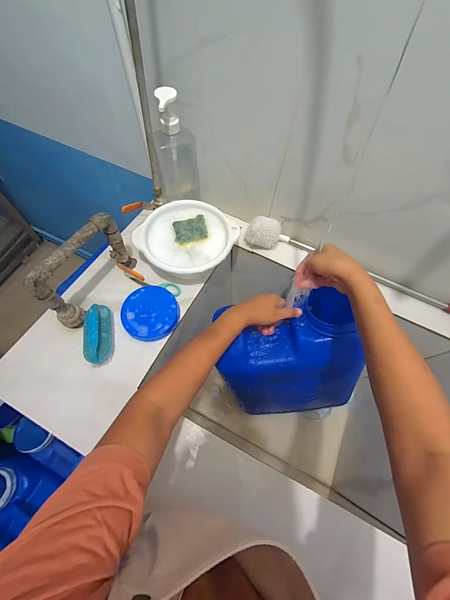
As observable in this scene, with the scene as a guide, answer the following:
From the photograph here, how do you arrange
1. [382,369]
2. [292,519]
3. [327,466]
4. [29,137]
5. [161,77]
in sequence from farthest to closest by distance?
[29,137] → [327,466] → [161,77] → [292,519] → [382,369]

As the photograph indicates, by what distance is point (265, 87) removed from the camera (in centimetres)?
44.0

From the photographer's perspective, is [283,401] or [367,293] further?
[283,401]

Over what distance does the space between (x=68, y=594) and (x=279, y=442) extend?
2.577 feet

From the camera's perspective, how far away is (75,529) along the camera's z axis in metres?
0.18

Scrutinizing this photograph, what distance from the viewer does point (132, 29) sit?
0.34 m

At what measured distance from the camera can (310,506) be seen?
1.364ft

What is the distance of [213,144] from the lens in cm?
55.4

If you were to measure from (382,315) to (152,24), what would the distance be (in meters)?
0.60

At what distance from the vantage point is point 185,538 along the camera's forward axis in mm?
247

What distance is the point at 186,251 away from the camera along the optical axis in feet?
1.86

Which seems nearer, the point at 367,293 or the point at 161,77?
the point at 367,293

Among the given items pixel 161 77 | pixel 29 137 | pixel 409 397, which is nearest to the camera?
pixel 409 397

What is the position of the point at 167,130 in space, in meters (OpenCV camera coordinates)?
(-0.112, -0.330, 0.484)

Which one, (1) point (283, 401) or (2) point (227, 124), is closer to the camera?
(2) point (227, 124)

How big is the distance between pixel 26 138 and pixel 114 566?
141.6 cm

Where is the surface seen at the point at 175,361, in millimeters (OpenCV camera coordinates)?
(-72, 89, 361)

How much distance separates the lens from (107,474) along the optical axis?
22.2cm

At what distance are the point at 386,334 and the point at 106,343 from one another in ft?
1.57

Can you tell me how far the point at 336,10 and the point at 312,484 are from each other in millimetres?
1053

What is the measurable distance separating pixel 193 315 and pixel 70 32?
67.3 centimetres

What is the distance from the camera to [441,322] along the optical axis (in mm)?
579

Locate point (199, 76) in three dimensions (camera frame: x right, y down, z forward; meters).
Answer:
(-0.047, -0.423, 0.471)
